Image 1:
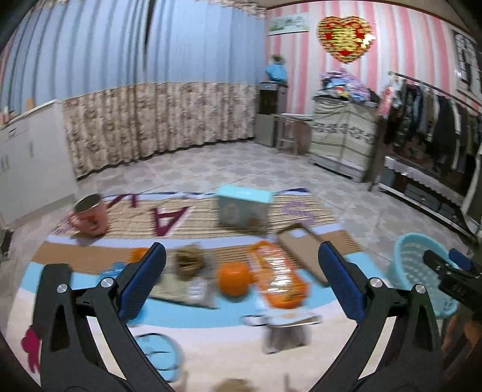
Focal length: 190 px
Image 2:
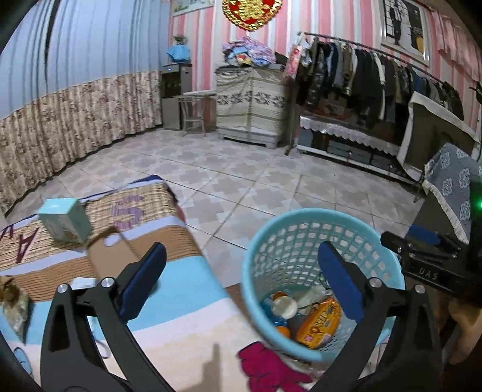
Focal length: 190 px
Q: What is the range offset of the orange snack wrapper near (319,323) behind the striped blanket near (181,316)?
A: 99 millimeters.
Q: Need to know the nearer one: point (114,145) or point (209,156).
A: Point (209,156).
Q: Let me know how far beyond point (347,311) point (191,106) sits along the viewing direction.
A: 2323 millimeters.
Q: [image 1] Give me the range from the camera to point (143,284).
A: 74 millimeters.
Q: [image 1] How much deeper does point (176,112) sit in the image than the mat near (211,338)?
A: 2020 millimeters.
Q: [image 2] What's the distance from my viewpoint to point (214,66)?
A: 2196 millimeters.
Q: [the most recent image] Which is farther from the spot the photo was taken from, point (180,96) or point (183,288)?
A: Point (180,96).
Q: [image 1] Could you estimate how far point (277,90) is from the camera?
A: 2481 millimeters.
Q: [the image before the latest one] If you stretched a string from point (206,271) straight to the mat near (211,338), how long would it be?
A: 109 millimeters.
